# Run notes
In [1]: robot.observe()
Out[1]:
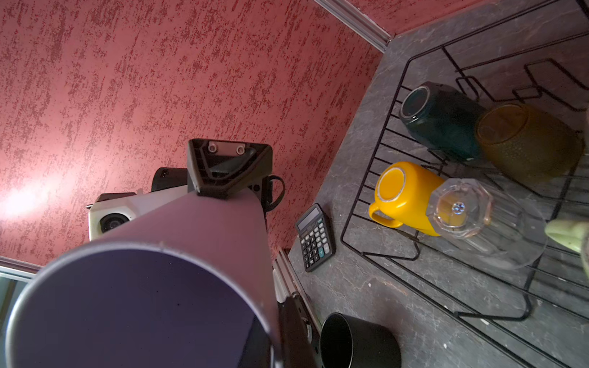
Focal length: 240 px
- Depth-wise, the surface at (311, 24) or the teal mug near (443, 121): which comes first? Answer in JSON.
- {"estimate": "teal mug near (443, 121)"}
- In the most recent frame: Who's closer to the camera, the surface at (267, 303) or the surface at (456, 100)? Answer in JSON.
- {"estimate": "surface at (267, 303)"}
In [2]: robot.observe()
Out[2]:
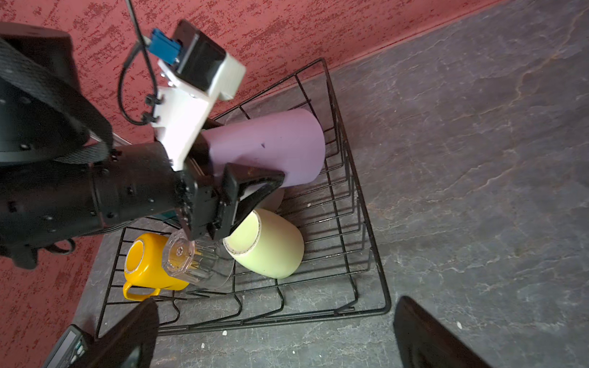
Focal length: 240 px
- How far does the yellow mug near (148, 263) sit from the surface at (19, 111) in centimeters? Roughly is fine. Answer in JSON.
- {"estimate_cm": 31}
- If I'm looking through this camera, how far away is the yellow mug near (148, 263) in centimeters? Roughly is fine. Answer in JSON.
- {"estimate_cm": 37}
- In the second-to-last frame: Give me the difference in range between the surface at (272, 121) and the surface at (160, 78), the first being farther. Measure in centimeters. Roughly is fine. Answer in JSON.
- {"estimate_cm": 13}
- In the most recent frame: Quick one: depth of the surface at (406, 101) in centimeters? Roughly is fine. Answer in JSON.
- {"estimate_cm": 42}
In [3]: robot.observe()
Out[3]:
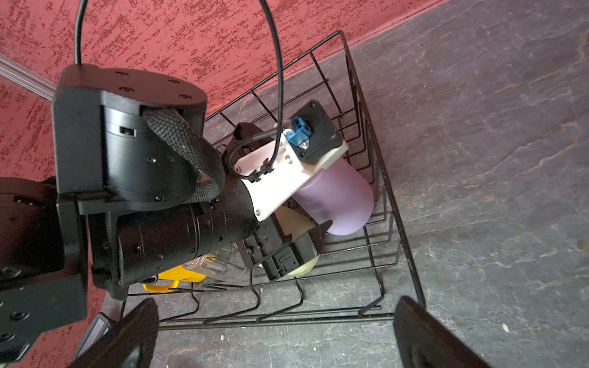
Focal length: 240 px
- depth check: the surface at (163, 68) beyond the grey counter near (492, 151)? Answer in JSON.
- {"estimate": true}
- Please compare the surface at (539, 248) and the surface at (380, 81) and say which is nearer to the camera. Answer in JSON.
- {"estimate": "surface at (539, 248)"}
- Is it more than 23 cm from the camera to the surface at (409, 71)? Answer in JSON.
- {"estimate": true}
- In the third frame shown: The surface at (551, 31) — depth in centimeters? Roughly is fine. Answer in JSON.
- {"estimate_cm": 32}
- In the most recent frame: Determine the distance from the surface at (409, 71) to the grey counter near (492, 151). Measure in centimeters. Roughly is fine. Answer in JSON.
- {"estimate_cm": 17}
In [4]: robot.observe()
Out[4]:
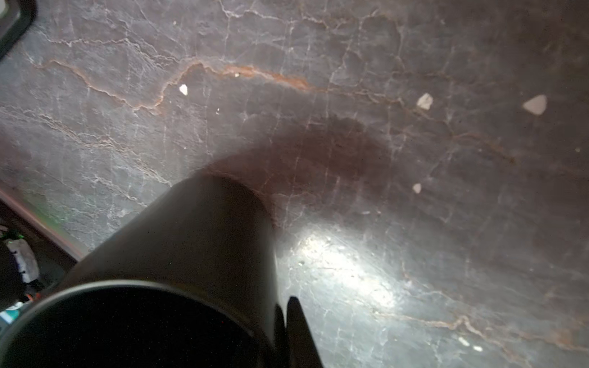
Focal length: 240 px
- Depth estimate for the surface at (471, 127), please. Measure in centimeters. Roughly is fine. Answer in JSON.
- {"estimate_cm": 13}
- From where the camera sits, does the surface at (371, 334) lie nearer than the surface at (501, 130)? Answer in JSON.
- {"estimate": false}
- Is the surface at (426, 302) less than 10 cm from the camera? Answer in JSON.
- {"estimate": false}
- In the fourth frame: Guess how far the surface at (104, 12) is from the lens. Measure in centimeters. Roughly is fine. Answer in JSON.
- {"estimate_cm": 15}
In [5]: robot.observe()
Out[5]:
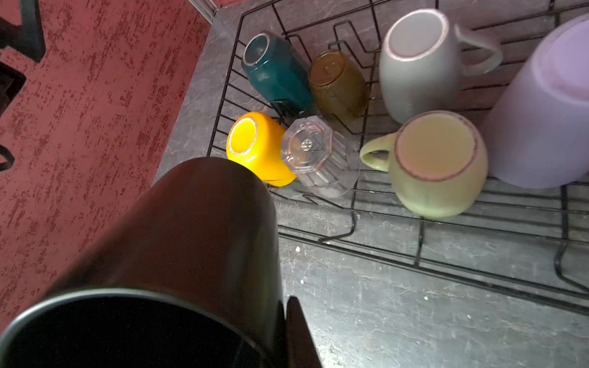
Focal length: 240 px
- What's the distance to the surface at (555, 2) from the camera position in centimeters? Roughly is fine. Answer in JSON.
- {"estimate_cm": 30}
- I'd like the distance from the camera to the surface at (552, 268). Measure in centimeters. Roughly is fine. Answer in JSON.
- {"estimate_cm": 26}
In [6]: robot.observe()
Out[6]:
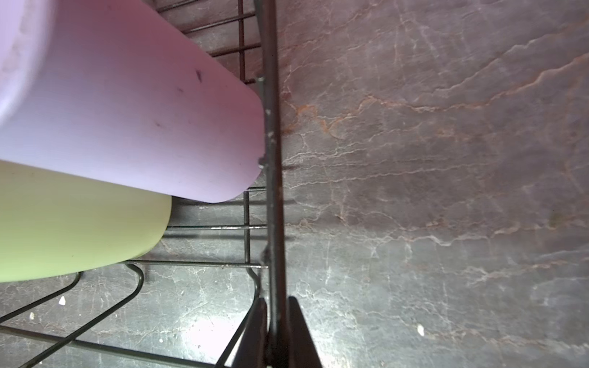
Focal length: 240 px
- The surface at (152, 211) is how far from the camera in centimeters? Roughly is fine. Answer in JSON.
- {"estimate_cm": 17}
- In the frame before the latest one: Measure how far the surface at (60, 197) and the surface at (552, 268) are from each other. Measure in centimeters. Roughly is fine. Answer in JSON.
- {"estimate_cm": 82}
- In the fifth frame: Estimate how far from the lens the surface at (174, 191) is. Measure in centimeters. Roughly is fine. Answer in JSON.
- {"estimate_cm": 9}
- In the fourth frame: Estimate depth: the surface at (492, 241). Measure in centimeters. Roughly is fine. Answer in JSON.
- {"estimate_cm": 14}
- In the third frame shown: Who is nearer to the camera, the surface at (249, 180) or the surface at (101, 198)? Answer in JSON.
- {"estimate": "surface at (101, 198)"}
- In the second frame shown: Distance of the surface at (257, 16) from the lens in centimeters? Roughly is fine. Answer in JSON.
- {"estimate_cm": 45}
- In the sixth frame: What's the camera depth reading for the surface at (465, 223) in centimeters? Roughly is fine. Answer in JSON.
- {"estimate_cm": 17}
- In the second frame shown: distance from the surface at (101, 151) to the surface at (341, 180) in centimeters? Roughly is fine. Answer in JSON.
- {"estimate_cm": 34}
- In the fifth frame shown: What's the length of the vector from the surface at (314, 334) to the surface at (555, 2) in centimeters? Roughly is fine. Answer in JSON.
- {"estimate_cm": 48}
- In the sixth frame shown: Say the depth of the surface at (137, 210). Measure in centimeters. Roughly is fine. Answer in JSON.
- {"estimate_cm": 16}
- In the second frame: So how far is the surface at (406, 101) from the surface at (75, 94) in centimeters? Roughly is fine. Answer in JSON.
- {"estimate_cm": 44}
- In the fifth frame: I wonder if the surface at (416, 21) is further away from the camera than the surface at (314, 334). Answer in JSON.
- {"estimate": false}
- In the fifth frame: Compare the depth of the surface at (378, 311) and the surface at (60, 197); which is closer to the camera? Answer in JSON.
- {"estimate": "surface at (378, 311)"}
